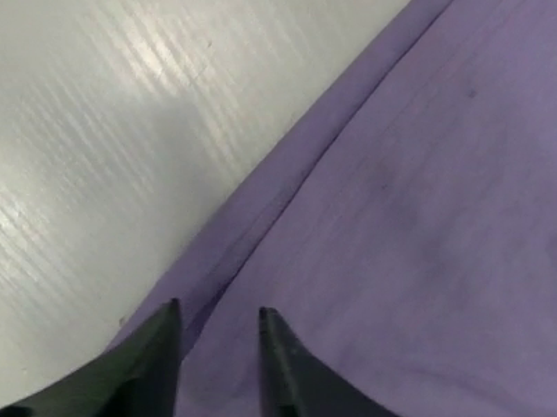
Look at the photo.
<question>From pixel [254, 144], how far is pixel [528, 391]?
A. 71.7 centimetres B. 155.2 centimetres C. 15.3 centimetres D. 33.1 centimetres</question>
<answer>C. 15.3 centimetres</answer>
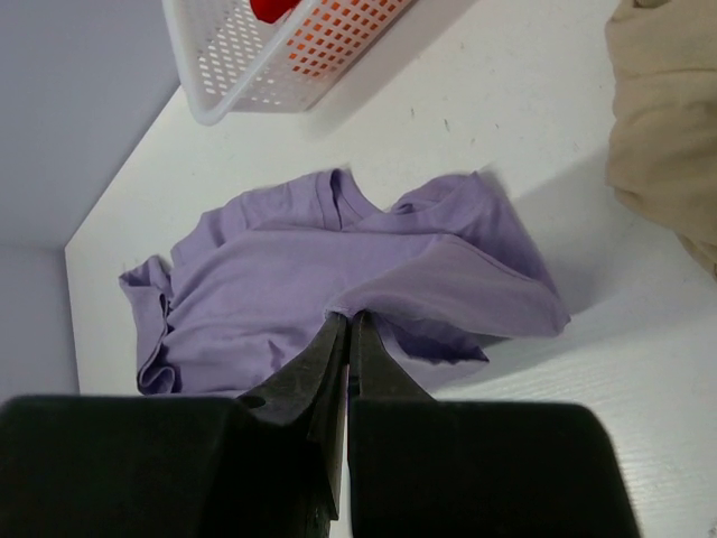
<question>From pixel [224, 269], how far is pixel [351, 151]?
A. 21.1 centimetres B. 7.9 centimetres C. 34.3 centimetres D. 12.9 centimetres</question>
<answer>A. 21.1 centimetres</answer>
